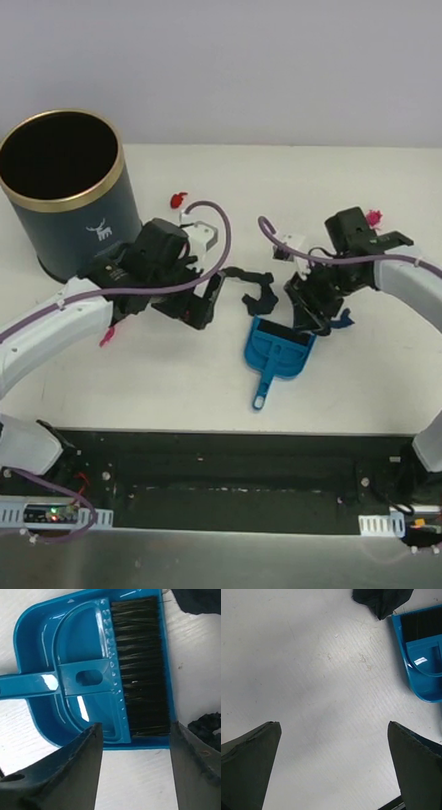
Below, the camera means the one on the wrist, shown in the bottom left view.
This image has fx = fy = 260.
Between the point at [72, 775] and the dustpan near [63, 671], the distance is 12.7 cm.
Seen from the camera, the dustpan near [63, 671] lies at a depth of 20.1 cm.
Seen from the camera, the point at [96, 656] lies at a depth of 20.4 cm.
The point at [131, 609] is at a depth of 17.7 cm.
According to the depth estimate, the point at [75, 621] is 19.5 cm from the camera.
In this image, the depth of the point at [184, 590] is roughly 15.5 cm.
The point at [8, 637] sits 23.4 cm from the camera.
